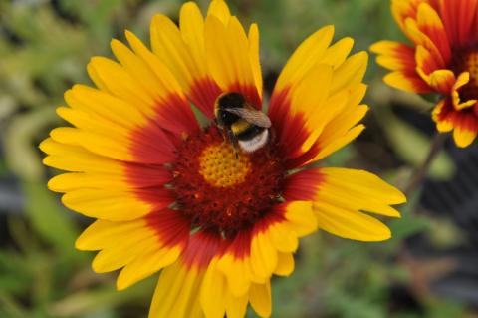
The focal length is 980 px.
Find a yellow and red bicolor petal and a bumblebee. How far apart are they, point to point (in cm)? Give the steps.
Yellow and red bicolor petal: pixel (304, 94), depth ≈ 21.7 cm
Bumblebee: pixel (241, 122), depth ≈ 22.6 cm
Difference across the image ≈ 1.5 cm
Depth difference = 22.6 − 21.7 = 0.9 cm
Total distance = √(difference across the image² + depth difference²) = √(1.5² + 0.9²) = 1.7 cm
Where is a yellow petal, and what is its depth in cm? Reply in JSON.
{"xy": [107, 204], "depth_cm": 21.8}
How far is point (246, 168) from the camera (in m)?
0.242
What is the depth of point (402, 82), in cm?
22.0
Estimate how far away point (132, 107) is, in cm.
23.3
